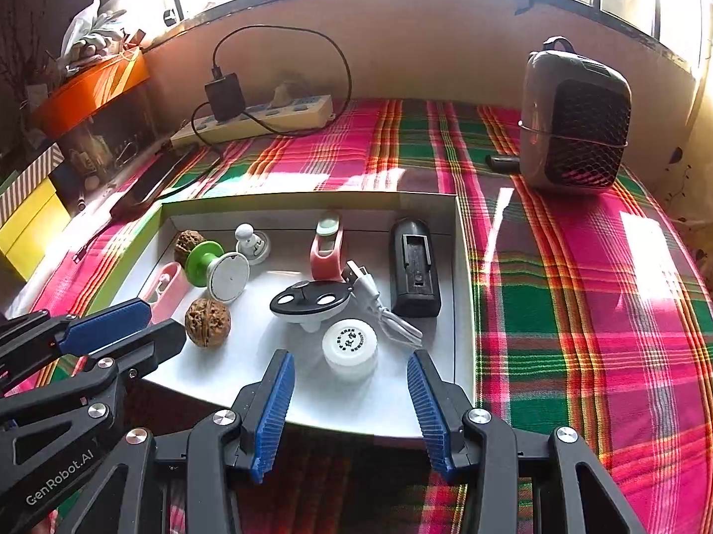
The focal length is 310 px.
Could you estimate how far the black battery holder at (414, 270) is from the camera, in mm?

166 mm

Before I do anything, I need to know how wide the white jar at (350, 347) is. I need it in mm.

26 mm

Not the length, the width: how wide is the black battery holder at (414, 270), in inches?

1.0 in

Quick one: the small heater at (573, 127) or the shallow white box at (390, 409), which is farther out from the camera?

the small heater

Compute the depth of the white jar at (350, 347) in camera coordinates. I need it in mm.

144 mm

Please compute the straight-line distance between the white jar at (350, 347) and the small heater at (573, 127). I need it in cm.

24.3 cm

